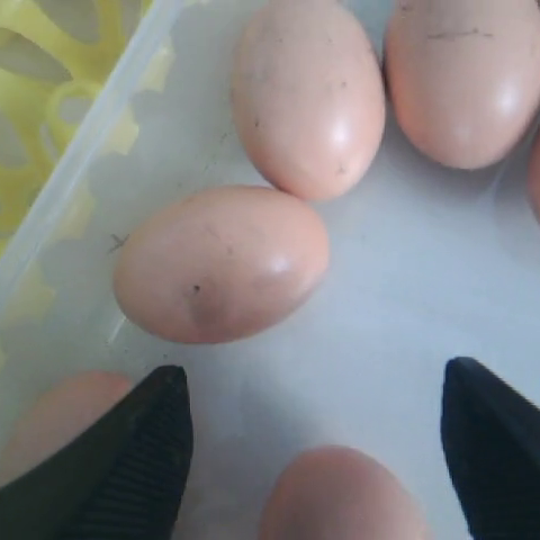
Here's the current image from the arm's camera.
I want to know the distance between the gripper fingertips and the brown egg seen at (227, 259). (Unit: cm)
The brown egg seen at (227, 259) is 4 cm away.
